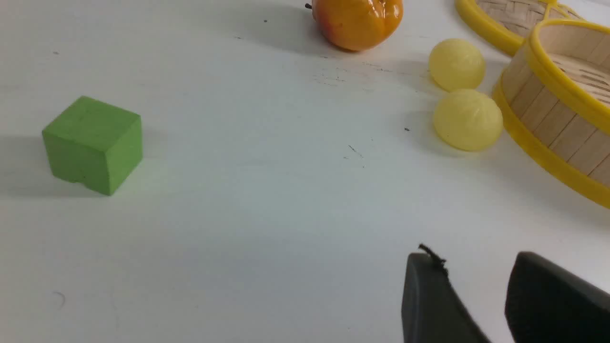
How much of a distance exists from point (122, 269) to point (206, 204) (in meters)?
0.057

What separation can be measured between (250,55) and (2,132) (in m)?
0.190

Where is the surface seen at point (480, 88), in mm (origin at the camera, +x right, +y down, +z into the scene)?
(171, -87, 428)

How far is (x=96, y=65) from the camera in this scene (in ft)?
1.012

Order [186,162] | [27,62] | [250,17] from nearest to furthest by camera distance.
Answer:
1. [186,162]
2. [27,62]
3. [250,17]

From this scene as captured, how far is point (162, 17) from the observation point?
0.374m

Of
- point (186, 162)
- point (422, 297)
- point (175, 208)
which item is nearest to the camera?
point (422, 297)

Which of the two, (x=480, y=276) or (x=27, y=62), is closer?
(x=480, y=276)

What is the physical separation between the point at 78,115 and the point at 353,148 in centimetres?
17.8

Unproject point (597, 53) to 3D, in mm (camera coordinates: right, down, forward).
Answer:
(307, -131, 457)

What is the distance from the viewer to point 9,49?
299mm

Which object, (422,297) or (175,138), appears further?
(175,138)

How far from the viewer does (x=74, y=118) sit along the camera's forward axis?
0.735ft

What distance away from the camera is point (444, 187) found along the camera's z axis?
30.9cm

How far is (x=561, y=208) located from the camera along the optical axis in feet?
1.073

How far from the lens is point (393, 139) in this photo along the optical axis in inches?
13.18

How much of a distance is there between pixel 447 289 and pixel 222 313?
137mm

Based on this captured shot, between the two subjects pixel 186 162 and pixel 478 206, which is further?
pixel 478 206

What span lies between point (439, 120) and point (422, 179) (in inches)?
2.48

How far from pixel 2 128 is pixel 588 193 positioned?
412 mm

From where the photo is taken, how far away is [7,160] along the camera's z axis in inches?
9.32

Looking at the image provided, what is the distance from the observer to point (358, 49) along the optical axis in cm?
39.9

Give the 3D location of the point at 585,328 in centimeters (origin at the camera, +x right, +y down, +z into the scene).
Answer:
(5.5, 3.0, 8.6)
